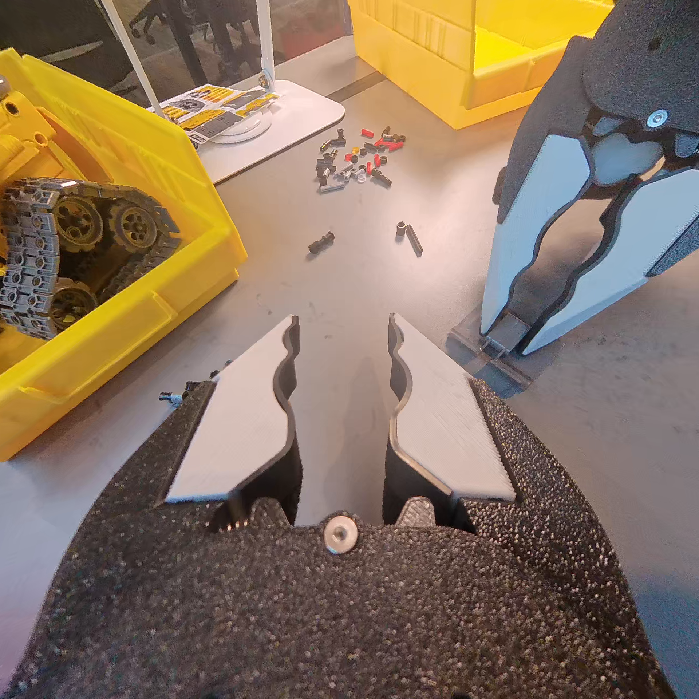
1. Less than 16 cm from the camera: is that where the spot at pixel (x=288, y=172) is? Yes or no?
no
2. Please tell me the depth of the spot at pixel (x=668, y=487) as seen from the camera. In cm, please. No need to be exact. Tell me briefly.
Looks like 14 cm.
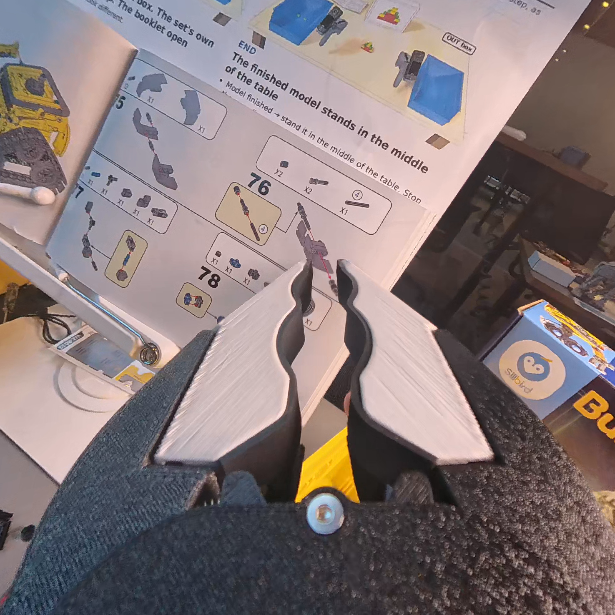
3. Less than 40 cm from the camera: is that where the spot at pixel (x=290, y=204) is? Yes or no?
yes
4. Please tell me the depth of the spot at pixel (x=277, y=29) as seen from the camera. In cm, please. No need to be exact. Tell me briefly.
Looks like 17 cm.
